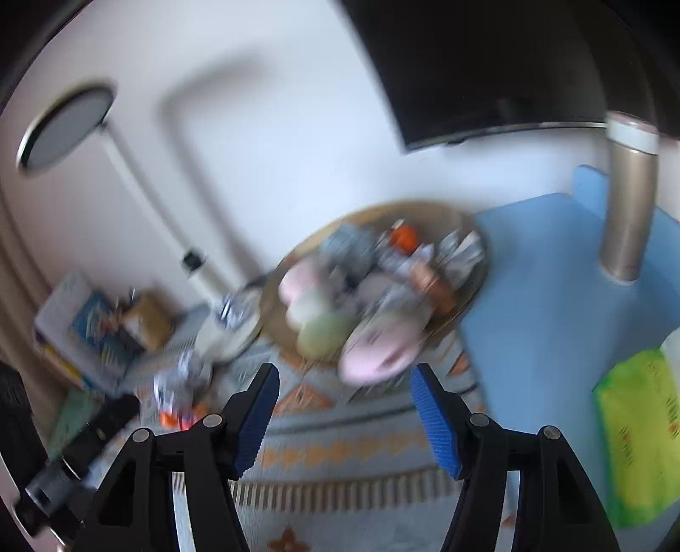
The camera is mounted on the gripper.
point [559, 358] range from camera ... 0.166 m
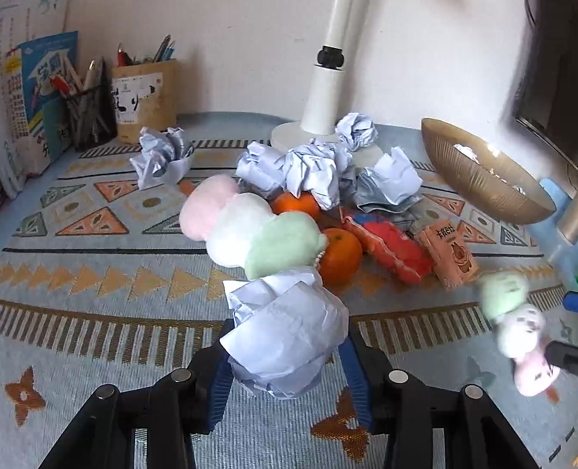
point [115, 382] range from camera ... 0.104 m
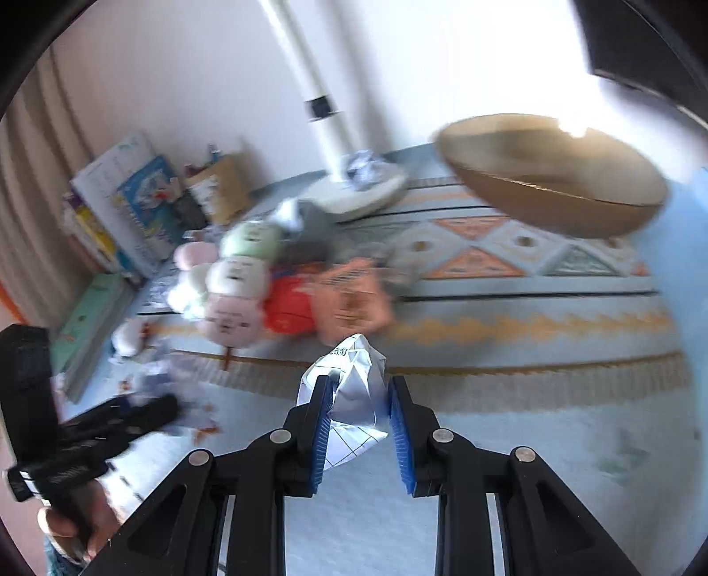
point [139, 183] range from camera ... 0.383 m
